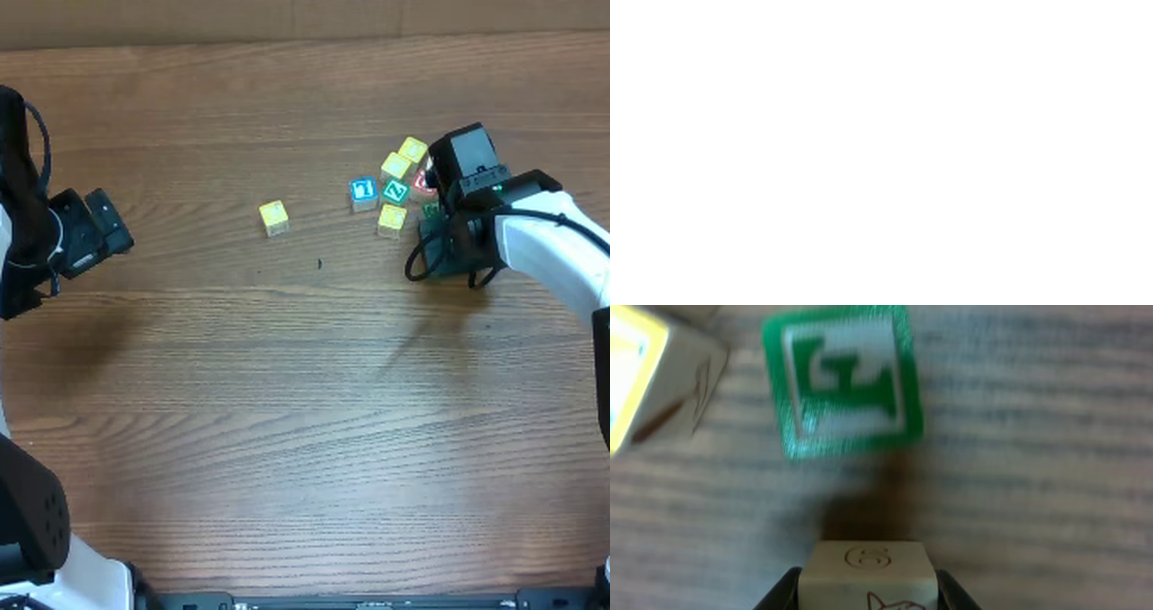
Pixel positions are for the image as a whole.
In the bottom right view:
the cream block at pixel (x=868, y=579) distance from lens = 8 centimetres.
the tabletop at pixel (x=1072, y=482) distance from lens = 11 centimetres.
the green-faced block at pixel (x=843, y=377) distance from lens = 7 centimetres.
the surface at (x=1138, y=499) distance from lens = 11 centimetres.
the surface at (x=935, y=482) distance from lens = 11 centimetres.
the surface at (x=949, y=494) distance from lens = 11 centimetres.
